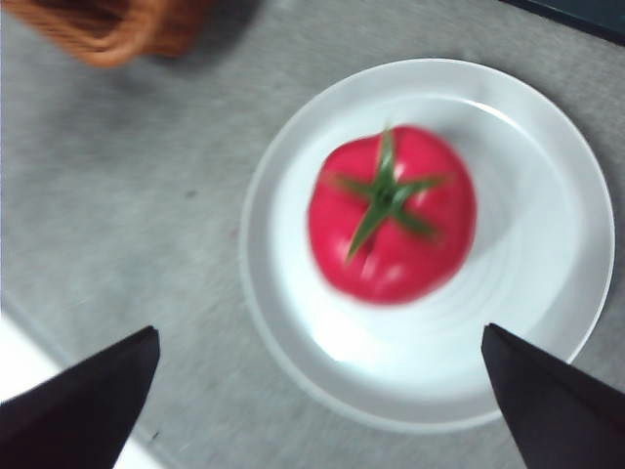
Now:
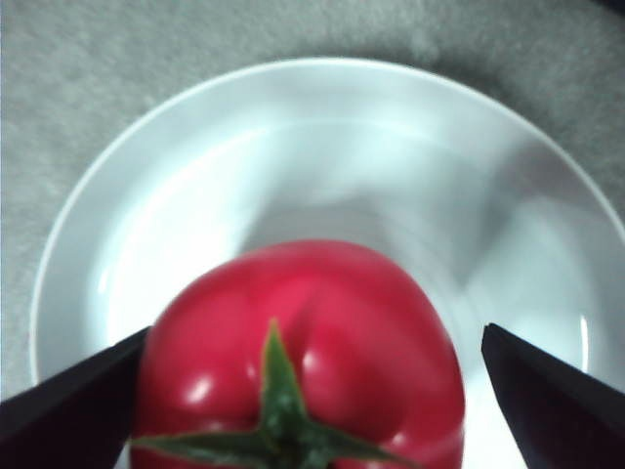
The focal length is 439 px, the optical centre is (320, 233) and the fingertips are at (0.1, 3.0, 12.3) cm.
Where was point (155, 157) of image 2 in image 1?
[319, 121]
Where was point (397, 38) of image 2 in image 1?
[455, 54]
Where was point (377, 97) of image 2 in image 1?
[441, 79]
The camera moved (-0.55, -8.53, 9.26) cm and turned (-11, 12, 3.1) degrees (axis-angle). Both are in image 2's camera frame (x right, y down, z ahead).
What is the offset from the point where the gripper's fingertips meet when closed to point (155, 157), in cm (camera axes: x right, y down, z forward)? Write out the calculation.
In image 1: (319, 121)
Lens distortion: small
Corrected for the turn = (319, 121) rotated by (11, -12, -3.1) degrees = (213, 24)
Disparity in y = 24 - 157 = -133 px
Pixels from centre = 24 - 233 = -209 px
Depth = (focal length * move down - pixels from centre * move ahead) / disparity = (439 * (-8.53) - (-209) * 9.26) / (-133) = (-3744.67 - (-1935.34)) / (-133) = -1809.33 / (-133) = 13.6 cm
Right of the camera = (x - centre x) * depth / focal length = (155 - 320) * 13.6 / 439 = -5.1 cm
Down from the camera = (y - centre y) * depth / focal length = (157 - 233) * 13.6 / 439 = -2.4 cm
Offset = (right, down, depth) - fingertips = (-5.1, -2.4, 13.6) - (0.1, 3.0, 12.3) = (-5.2, -5.4, 1.3) cm
Between the fingers? no
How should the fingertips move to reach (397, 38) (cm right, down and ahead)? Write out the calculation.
In image 1: (455, 54)
Lens distortion: small
Corrected for the turn = (455, 54) rotated by (11, -12, -3.1) degrees = (355, -49)
Disparity in y = -49 - 38 = -87 px
Pixels from centre = -49 - 233 = -282 px
Depth = (focal length * move down - pixels from centre * move ahead) / disparity = (439 * (-8.53) - (-282) * 9.26) / (-87) = (-3744.67 - (-2611.32)) / (-87) = -1133.35 / (-87) = 13.0 cm
Right of the camera = (x - centre x) * depth / focal length = (397 - 320) * 13.0 / 439 = 2.3 cm
Down from the camera = (y - centre y) * depth / focal length = (38 - 233) * 13.0 / 439 = -5.8 cm
Offset = (right, down, depth) - fingertips = (2.3, -5.8, 13.0) - (0.1, 3.0, 12.3) = (2.2, -8.8, 0.7) cm
Between the fingers? no
